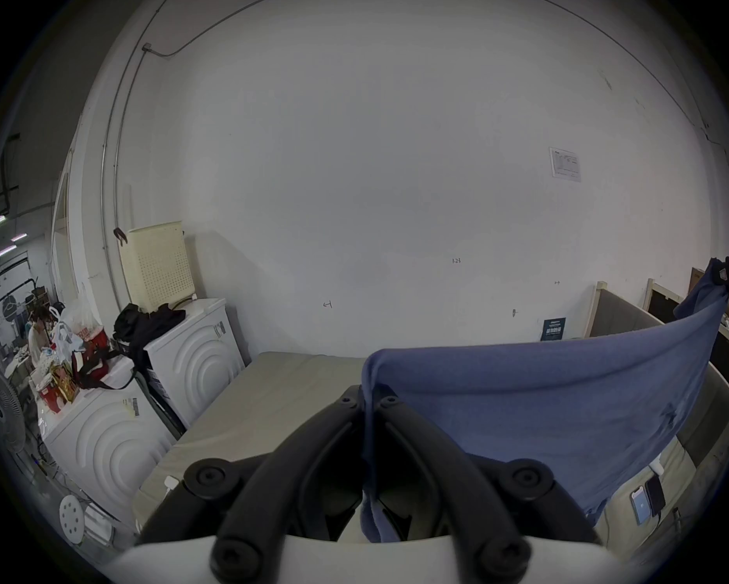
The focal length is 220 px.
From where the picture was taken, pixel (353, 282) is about 1097 mm away.
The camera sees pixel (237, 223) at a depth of 1103 mm.
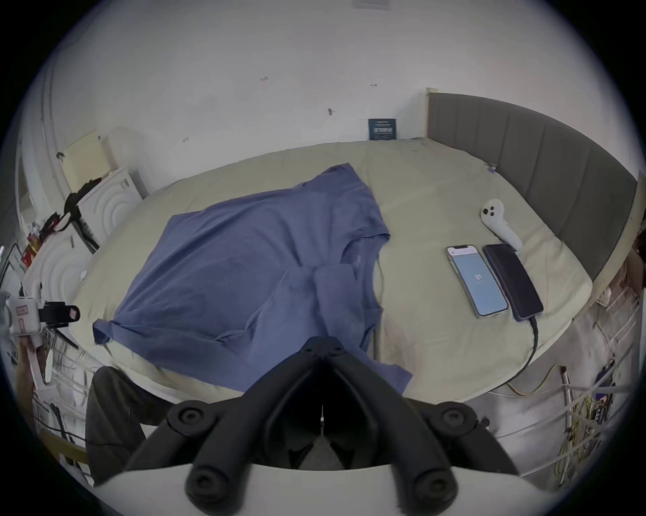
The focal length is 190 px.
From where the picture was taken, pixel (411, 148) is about 715 mm away.
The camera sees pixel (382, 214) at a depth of 395 mm.
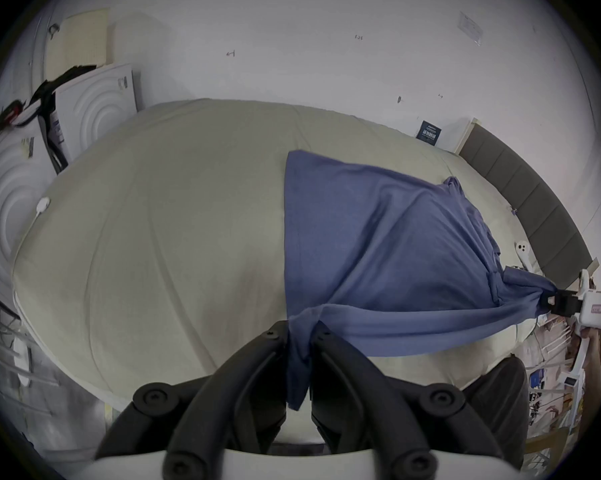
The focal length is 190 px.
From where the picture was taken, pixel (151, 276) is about 193 mm away.
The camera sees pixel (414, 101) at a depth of 836 mm.
